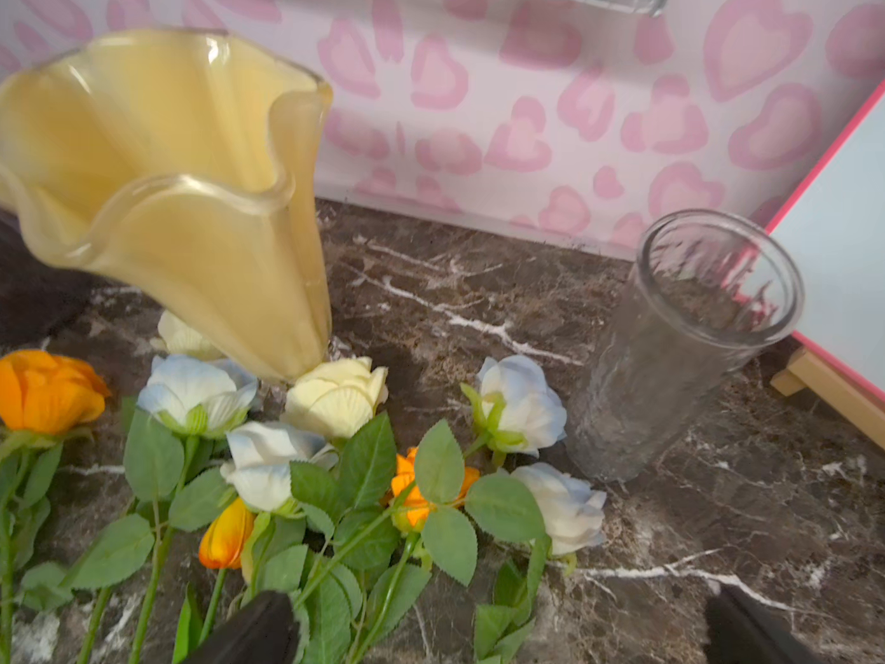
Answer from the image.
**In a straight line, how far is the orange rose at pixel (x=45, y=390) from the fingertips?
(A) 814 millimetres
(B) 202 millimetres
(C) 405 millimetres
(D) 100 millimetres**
C

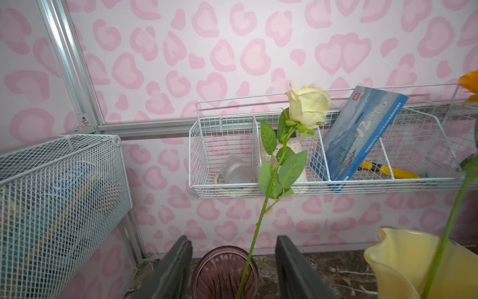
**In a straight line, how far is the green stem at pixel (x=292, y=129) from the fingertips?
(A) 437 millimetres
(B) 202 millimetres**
B

